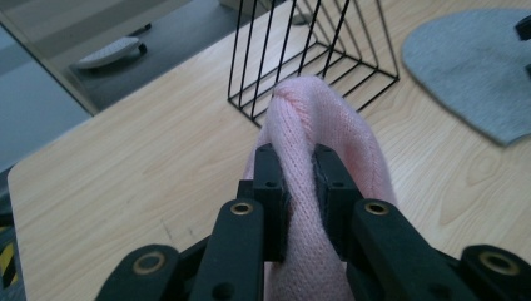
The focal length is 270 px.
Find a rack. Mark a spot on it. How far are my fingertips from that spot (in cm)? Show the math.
Where the fingertips would meet: at (289, 168), depth ≈ 11.4 cm
Rack: at (319, 38), depth ≈ 47.4 cm
Forward = object depth - fingertip depth = 47.4 - 11.4 = 36.0 cm
Right of the fingertips ≈ 8.5 cm
Down from the fingertips ≈ -20.4 cm
Total distance = √(forward² + right² + down²) = √(36.0² + 8.5² + (-20.4)²) = 42.2 cm
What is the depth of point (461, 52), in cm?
38.2
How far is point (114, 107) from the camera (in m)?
0.460
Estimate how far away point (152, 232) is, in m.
0.302
